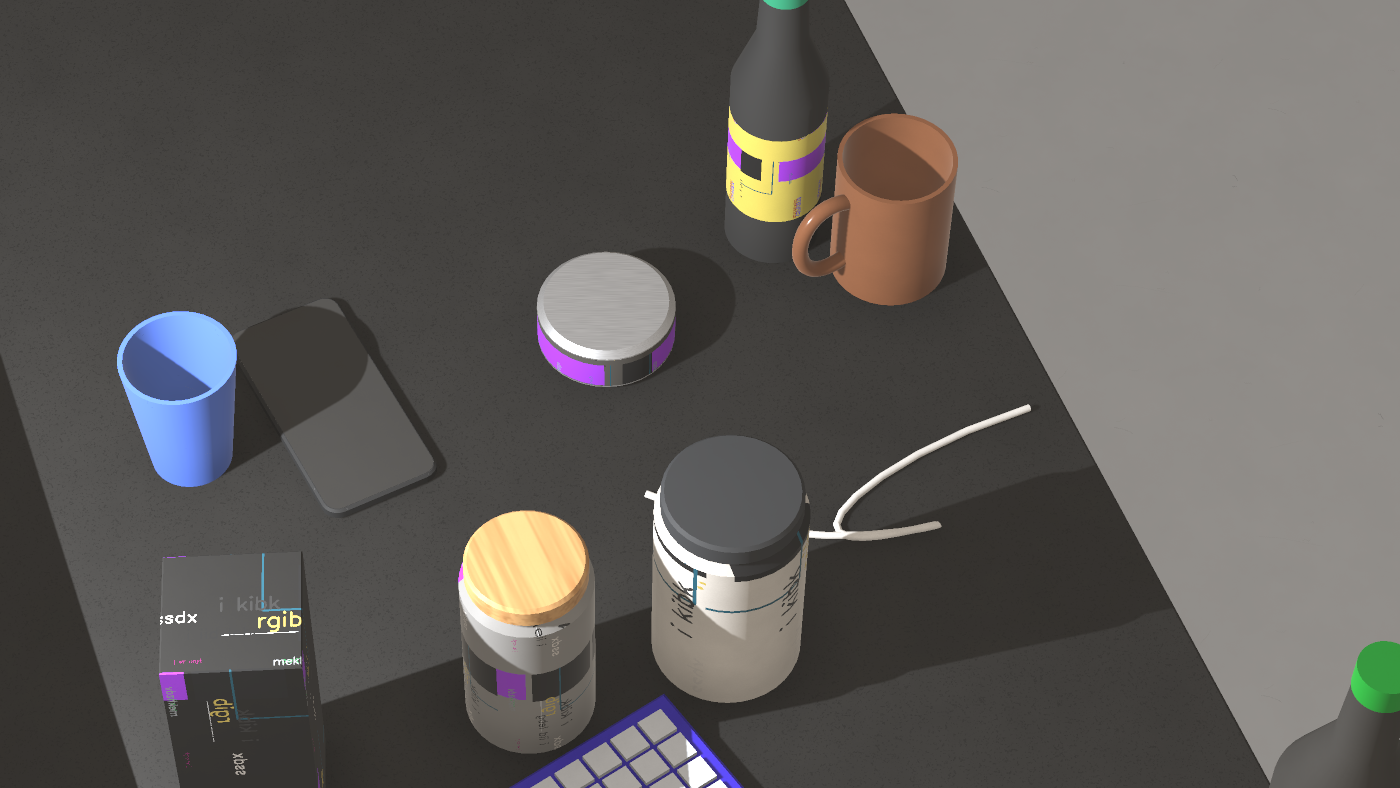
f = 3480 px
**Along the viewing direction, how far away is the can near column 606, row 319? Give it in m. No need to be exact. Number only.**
2.1

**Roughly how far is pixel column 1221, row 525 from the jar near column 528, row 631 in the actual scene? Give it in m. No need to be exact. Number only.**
1.3

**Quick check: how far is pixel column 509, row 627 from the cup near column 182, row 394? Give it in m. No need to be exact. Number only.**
0.3

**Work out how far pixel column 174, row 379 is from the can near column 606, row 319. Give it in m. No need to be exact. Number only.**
0.3

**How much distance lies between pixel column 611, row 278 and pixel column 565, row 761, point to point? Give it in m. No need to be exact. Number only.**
0.3

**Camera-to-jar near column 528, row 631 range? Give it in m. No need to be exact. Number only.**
1.9

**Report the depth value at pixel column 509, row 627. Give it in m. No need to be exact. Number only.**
1.9

